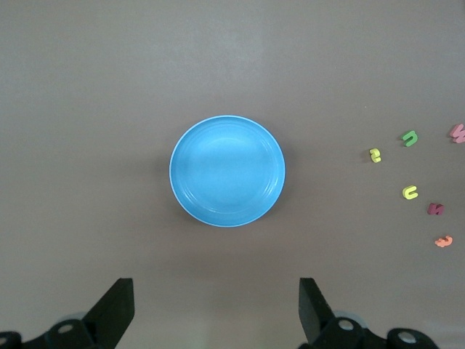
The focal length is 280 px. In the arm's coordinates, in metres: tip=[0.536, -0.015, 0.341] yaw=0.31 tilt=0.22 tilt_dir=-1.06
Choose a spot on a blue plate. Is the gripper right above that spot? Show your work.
Blue plate: pixel (227, 165)
Where the gripper would land: (219, 156)
Error right in the image ≈ 0.012 m
Error up in the image ≈ -0.018 m
Image right, in the arm's axes = (cos(yaw), sin(yaw)) = (cos(0.31), sin(0.31)) = (0.952, 0.305)
Image up, in the arm's axes = (-sin(yaw), cos(yaw)) = (-0.305, 0.952)
Move = error right * image right + error up * image up = 0.012 * (0.952, 0.305) + (-0.018) * (-0.305, 0.952) = (0.017, -0.013) m
Goal = tip + move = (0.536, -0.015) + (0.017, -0.013) = (0.553, -0.028) m
Length of the move = sqrt(0.017^2 + (-0.013)^2) = 0.021 m
Lined up (within 0.02 m)? 0.021 >= 0.02, so no
